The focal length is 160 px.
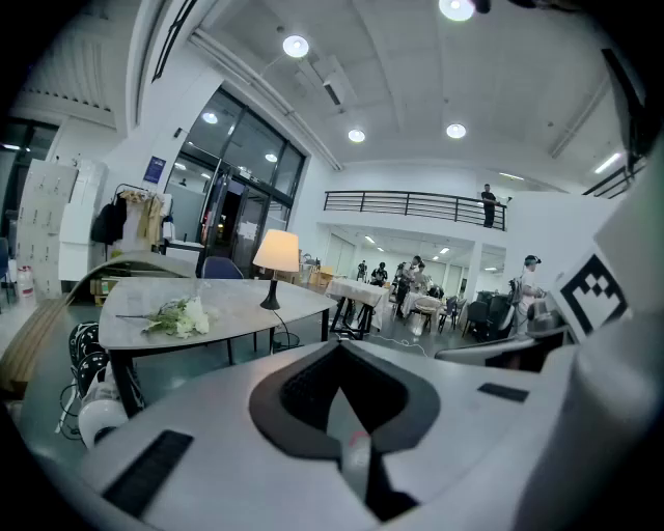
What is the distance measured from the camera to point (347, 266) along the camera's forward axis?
6.202 meters

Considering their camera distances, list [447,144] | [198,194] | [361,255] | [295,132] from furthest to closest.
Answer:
1. [361,255]
2. [295,132]
3. [447,144]
4. [198,194]

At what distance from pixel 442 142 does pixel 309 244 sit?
5.138m

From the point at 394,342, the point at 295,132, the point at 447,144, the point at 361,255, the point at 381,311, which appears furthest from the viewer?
the point at 361,255

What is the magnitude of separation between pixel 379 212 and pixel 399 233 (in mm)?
972

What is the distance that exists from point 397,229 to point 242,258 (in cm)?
448.6

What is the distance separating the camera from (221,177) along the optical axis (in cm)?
277.8

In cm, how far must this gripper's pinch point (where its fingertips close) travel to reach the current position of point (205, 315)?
52.2

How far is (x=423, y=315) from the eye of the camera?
2960 millimetres

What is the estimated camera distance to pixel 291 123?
3.614 m

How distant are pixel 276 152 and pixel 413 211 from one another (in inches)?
174.70

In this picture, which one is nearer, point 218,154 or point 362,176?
point 218,154

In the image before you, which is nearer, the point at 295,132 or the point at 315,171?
the point at 295,132

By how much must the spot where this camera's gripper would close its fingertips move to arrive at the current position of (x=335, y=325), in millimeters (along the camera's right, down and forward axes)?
(4, 862, 2201)

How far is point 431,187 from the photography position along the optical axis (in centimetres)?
409.3

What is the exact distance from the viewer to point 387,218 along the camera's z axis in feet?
15.329

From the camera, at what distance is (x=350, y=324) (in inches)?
100.30

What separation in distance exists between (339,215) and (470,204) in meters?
4.164

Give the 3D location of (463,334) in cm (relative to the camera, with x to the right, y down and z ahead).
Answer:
(271.4, 146.7, 262.4)

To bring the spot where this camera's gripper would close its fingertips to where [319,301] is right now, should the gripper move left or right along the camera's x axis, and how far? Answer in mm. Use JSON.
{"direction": "left", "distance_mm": 111}

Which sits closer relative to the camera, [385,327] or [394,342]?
[394,342]

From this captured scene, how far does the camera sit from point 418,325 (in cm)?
285.1

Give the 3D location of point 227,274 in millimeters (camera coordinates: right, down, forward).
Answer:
(-1014, 85, 1322)

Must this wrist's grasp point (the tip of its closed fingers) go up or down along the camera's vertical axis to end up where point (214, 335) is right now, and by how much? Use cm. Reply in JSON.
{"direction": "down", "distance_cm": 15.3}

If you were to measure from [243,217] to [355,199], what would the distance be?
3605 mm

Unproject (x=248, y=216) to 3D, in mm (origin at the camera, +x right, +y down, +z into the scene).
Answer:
(-2261, -1289, 3721)

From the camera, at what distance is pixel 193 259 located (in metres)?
2.234
